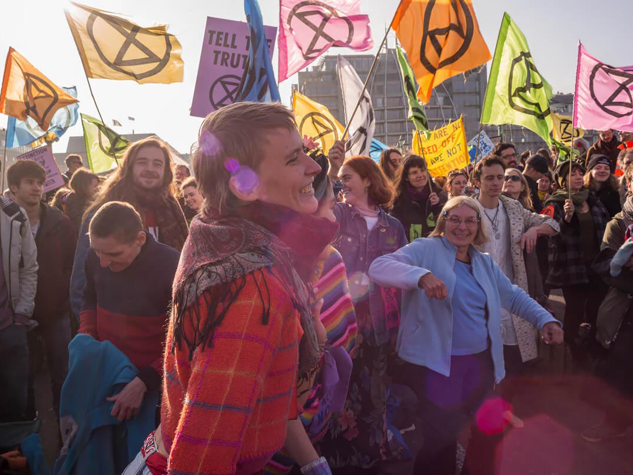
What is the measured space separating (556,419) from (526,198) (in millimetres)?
2124

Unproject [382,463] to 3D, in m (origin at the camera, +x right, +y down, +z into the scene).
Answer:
(0.46, 1.56, 3.16)

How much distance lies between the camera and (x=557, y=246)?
4.75m

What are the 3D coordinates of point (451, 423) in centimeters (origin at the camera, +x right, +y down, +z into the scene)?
(78, 107, 264)

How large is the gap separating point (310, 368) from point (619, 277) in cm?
336

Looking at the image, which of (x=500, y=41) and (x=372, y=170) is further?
(x=500, y=41)

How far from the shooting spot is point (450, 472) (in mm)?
2654

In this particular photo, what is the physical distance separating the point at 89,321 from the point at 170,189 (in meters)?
1.15

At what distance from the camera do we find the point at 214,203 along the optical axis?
3.41ft

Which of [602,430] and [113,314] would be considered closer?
[113,314]

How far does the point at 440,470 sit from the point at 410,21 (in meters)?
3.94

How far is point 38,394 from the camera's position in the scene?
4433mm

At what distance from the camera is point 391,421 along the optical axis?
3.46m

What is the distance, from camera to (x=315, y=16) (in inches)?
195

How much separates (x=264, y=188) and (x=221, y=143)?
0.14 metres

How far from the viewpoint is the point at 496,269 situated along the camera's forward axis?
3009 mm

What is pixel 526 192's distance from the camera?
15.7 ft

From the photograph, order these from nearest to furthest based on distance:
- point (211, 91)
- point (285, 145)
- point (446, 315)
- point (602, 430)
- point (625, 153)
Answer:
point (285, 145)
point (446, 315)
point (602, 430)
point (211, 91)
point (625, 153)

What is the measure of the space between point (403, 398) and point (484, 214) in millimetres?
1756

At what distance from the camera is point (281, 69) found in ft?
16.5

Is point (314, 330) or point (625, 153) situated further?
point (625, 153)

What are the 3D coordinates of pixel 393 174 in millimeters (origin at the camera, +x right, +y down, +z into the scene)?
(888, -729, 5286)

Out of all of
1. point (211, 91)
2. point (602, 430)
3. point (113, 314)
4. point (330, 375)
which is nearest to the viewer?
point (330, 375)
